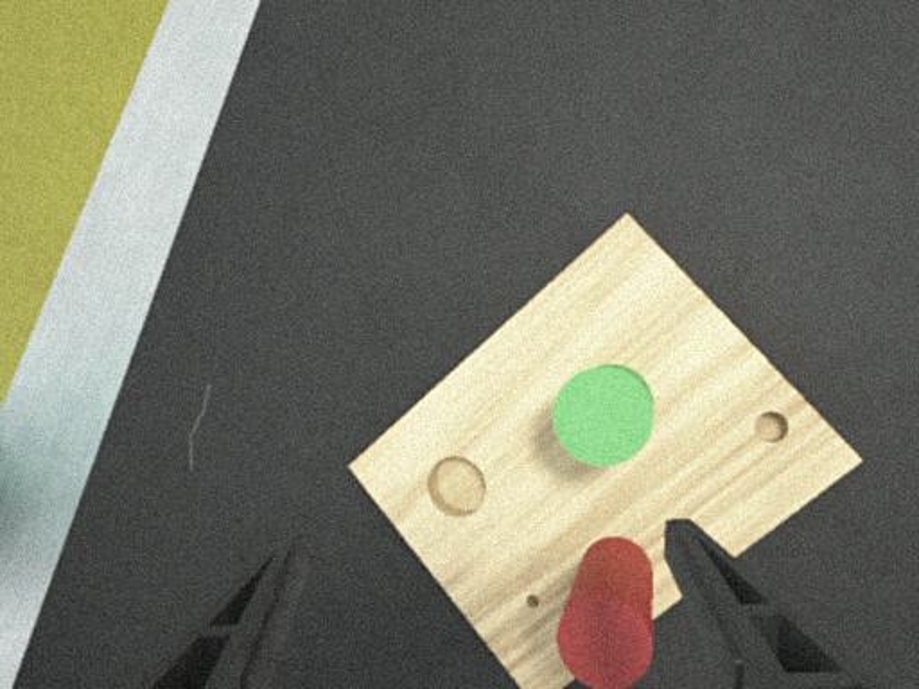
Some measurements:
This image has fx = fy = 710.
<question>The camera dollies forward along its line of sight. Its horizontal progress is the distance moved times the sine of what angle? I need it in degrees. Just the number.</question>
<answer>16</answer>
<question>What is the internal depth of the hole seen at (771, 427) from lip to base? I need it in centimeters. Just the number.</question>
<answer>0.9</answer>
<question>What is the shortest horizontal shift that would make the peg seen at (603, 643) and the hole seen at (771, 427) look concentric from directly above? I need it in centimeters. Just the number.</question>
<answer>6.9</answer>
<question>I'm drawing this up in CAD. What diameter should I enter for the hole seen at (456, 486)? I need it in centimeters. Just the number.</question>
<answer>2.2</answer>
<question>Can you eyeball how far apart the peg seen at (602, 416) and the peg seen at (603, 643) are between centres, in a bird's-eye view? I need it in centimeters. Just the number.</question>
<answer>5.6</answer>
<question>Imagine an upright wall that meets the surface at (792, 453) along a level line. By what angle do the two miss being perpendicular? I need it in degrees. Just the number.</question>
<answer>0</answer>
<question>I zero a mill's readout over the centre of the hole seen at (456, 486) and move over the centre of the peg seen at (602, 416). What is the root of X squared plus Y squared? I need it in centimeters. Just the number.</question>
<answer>6.2</answer>
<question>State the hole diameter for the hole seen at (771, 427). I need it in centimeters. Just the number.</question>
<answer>1.0</answer>
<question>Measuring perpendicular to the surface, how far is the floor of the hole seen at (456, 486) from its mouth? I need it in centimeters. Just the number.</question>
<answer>1.3</answer>
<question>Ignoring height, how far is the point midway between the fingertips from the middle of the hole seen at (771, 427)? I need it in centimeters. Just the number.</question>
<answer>6.4</answer>
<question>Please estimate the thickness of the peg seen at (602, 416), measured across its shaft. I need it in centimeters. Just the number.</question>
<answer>2.7</answer>
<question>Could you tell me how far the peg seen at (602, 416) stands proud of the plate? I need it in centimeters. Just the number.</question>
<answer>4.7</answer>
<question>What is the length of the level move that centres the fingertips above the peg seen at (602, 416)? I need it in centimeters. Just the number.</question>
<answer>2.1</answer>
